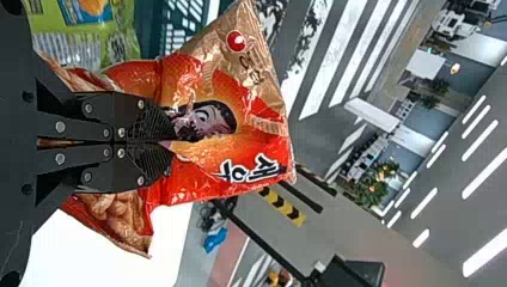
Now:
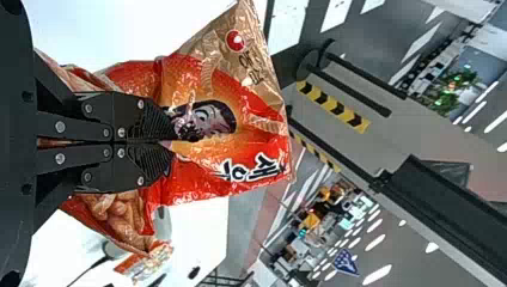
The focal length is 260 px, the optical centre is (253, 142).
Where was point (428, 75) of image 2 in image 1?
[362, 164]
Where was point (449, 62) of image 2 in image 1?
[377, 154]
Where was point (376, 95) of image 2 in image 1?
[311, 189]
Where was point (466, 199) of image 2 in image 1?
out of view
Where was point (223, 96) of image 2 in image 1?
moved
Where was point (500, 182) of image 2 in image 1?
[415, 275]
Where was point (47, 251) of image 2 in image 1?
out of view
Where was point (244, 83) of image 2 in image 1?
moved
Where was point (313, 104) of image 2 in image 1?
[257, 195]
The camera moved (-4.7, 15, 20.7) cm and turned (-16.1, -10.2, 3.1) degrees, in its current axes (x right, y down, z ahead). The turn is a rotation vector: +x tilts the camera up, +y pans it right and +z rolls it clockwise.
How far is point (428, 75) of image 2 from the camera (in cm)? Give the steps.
Same point in image 1: (362, 164)
Lens distortion: small
Corrected for the turn = (362, 164) rotated by (16.1, 10.2, -3.1) degrees = (424, 80)
Parallax in y = 80 - 75 = 5 px, too small to triangulate
Depth: about 819.9 cm
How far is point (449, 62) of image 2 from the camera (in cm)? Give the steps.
Same point in image 1: (377, 154)
Lens distortion: small
Corrected for the turn = (377, 154) rotated by (16.1, 10.2, -3.1) degrees = (444, 67)
Parallax in x = 444 - 449 = -5 px, too small to triangulate
Depth: about 864.5 cm
